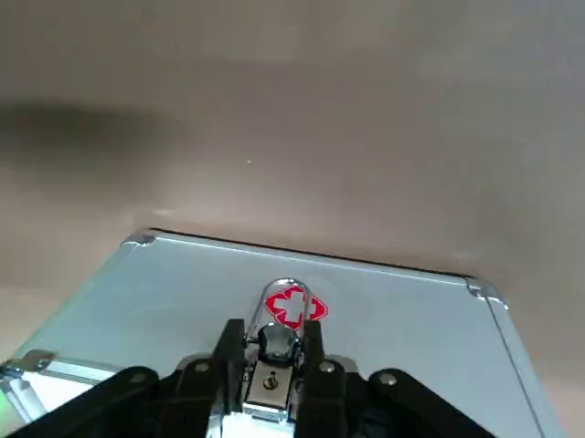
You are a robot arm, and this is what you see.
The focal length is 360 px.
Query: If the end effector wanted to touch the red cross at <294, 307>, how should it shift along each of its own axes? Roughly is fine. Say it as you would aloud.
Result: one centimetre right / zero centimetres up / three centimetres forward
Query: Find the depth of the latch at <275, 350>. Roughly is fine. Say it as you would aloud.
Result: fifteen centimetres
